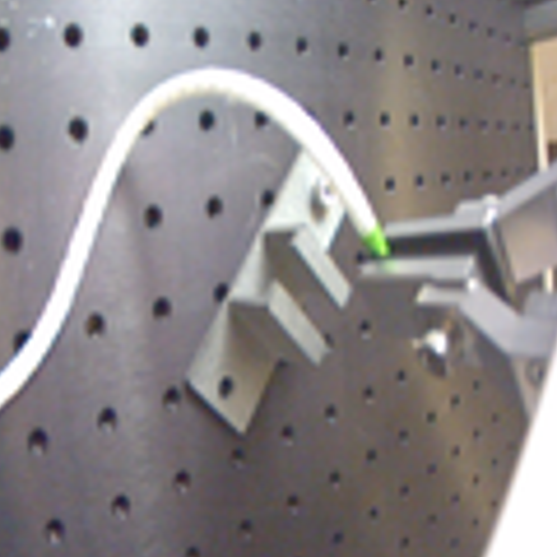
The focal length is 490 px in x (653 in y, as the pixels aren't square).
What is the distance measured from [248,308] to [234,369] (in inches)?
0.86

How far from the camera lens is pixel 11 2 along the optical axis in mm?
133

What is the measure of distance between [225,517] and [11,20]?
0.159 metres

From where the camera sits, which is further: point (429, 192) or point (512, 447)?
point (512, 447)

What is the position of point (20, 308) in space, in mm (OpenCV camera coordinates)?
(-82, 7, 141)

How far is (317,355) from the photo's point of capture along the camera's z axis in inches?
6.94

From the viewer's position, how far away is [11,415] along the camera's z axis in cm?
13.9

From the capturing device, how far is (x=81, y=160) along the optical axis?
0.495ft

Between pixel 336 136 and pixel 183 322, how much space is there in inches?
3.77

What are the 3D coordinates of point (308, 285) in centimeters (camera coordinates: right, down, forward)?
(1.1, 0.2, 18.6)

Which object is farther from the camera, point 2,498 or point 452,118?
point 452,118

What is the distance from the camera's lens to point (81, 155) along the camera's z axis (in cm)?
15.1

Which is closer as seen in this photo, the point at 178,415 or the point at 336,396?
the point at 178,415

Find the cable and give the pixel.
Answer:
(127, 136)

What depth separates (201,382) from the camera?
177 millimetres

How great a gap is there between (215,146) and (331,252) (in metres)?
0.067

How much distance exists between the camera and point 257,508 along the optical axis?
19.7 cm

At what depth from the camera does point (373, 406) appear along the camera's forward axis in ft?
0.780
